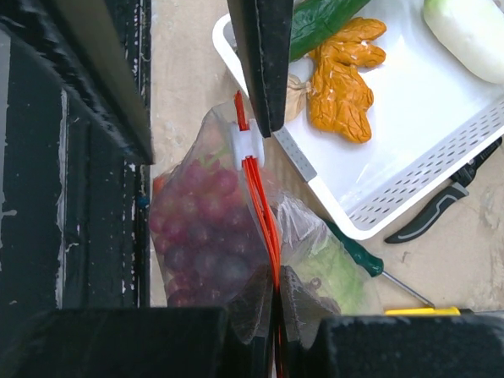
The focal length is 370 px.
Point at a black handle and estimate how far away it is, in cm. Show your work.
Position in the image: (453, 192)
Endpoints: (396, 243), (461, 186)
Size in the image = sqrt((461 - 396)^2 + (243 - 186)^2) = 86 px
Physical size: about 9.4 cm
Distance = focal length * physical size / size in the image = 370 * 9.4 / 86 = 40.4 cm
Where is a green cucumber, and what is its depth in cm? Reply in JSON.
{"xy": [324, 13], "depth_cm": 33.3}
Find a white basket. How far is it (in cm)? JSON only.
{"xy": [441, 113], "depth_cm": 39.4}
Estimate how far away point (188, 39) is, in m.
0.365
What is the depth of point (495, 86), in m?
0.404
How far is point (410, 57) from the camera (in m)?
0.394
